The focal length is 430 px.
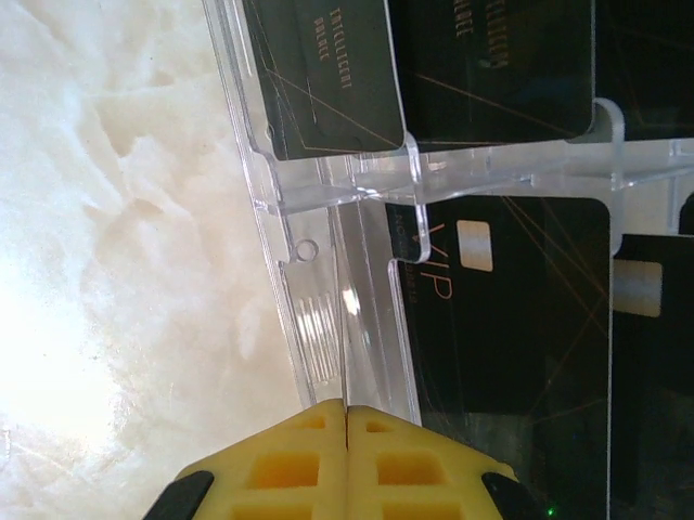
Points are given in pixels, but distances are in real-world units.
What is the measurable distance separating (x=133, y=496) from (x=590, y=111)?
167mm

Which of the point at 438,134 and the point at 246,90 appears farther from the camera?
the point at 246,90

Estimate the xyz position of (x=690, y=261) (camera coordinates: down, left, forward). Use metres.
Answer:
(-0.001, -0.059, 0.073)

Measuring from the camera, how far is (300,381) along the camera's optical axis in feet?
0.477

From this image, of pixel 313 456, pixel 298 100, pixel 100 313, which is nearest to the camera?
pixel 313 456

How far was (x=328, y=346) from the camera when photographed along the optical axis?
141 mm

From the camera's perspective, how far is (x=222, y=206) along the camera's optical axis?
0.125 m

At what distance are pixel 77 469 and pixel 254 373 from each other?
6.3cm

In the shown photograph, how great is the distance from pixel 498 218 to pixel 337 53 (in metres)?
0.046

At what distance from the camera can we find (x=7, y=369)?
12.1cm

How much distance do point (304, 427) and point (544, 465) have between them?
5.4 cm

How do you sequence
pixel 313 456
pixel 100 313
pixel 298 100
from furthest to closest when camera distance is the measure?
pixel 100 313
pixel 298 100
pixel 313 456

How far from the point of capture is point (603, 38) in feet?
0.251

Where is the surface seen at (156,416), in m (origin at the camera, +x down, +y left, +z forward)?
(0.049, 0.061, 0.136)

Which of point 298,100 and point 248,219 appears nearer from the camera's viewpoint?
point 298,100

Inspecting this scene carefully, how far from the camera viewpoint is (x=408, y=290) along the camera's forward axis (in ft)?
0.351

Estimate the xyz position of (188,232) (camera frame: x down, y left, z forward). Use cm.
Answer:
(-0.9, 4.6, 12.4)

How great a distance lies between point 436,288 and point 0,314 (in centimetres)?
11.9

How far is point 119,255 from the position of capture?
121mm

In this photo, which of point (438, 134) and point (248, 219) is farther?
point (248, 219)

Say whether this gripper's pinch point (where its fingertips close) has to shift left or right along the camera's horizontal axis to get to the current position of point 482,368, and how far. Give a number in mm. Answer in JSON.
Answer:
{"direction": "right", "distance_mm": 30}

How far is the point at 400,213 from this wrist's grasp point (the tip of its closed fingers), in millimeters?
49

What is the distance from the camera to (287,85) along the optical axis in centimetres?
10.3

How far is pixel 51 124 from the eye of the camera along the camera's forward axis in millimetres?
109

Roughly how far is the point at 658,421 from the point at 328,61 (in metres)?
0.097

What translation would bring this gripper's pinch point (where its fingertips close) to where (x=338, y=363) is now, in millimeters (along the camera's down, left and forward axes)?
(-2, 3, 49)

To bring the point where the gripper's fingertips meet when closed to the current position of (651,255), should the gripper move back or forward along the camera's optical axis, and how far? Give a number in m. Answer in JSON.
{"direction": "back", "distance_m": 0.017}
